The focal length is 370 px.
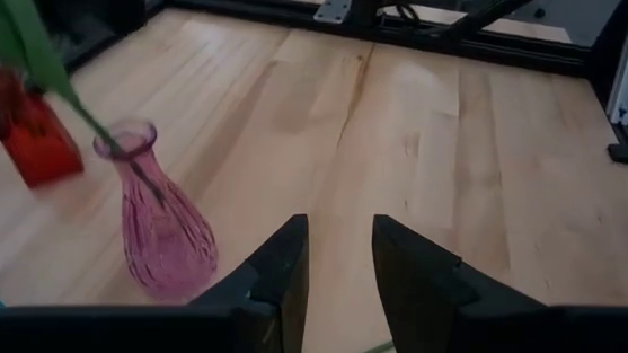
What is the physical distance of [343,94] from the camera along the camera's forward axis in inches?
19.43

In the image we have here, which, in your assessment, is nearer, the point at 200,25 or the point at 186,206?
the point at 186,206

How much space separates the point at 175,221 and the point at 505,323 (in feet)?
0.793

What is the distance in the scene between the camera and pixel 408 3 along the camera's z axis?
0.609m

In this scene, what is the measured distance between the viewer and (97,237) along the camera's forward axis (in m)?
0.329

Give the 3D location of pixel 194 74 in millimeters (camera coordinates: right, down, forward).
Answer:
(-170, -144, 513)

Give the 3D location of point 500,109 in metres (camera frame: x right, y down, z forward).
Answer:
(0.247, -0.089, 0.484)

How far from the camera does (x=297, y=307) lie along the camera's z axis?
0.080 meters

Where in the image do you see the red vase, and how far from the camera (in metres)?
(32, 139), 0.332 metres

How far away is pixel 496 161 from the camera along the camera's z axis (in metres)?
0.415

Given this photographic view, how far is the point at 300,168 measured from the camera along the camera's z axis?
397mm

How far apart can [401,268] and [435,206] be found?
304 mm

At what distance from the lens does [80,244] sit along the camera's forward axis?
0.323 metres

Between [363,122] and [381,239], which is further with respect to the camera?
[363,122]

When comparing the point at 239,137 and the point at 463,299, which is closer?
the point at 463,299

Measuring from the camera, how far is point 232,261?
0.318m

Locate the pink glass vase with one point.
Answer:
(167, 229)

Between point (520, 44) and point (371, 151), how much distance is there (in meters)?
0.362

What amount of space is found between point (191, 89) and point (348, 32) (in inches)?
10.96
